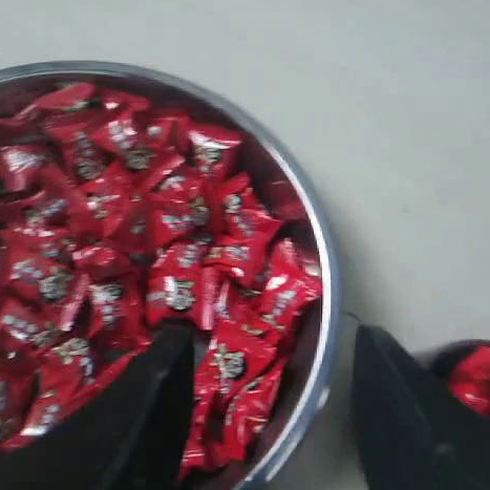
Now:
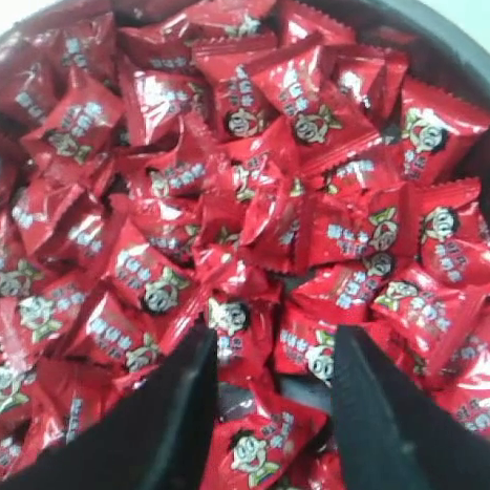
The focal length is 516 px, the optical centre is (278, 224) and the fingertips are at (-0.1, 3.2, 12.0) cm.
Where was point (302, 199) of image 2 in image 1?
[141, 201]
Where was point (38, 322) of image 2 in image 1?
out of view
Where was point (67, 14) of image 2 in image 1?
out of view
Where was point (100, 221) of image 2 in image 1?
out of view
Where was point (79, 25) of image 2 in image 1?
out of view
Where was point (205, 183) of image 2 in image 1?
[69, 210]
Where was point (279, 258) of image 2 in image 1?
[134, 244]
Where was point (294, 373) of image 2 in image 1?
[162, 317]
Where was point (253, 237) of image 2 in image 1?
[112, 231]
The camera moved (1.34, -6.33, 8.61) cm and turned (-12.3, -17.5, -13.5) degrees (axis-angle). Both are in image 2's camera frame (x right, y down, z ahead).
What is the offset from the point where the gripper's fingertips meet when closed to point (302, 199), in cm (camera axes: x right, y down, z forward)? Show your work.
In image 1: (141, 201)
Lens distortion: small
With the camera's turn undone = (141, 201) rotated by (12.3, 17.5, 13.5) degrees = (321, 76)
Parallax in y = 76 - 199 = -123 px
Pixels from centre = 76 - 224 = -148 px
Depth = (focal length · move down - pixels from centre · move ahead) / parallax = (516 · (-6.33) - (-148) · 8.61) / (-123) = (-3266.28 - (-1274.28)) / (-123) = -1992 / (-123) = 16.2 cm
Right of the camera = (x - centre x) · depth / focal length = (302 - 278) · 16.2 / 516 = 0.8 cm
Down from the camera = (y - centre y) · depth / focal length = (199 - 224) · 16.2 / 516 = -0.8 cm
Offset = (right, down, depth) - fingertips = (0.8, -0.8, 16.2) - (-0.1, 3.2, 12.0) = (0.9, -4.0, 4.2) cm
Between the fingers? no
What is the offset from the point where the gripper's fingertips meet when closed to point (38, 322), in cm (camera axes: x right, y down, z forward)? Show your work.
In image 1: out of view, so can't triangulate
Estimated depth ≈ 17.0 cm
Right of the camera = (x - centre x) · depth / focal length = (38 - 278) · 17.0 / 516 = -7.9 cm
Down from the camera = (y - centre y) · depth / focal length = (322 - 224) · 17.0 / 516 = 3.2 cm
Offset = (right, down, depth) - fingertips = (-7.9, 3.2, 17.0) - (-0.1, 3.2, 12.0) = (-7.8, 0.0, 5.0) cm
Between the fingers? no
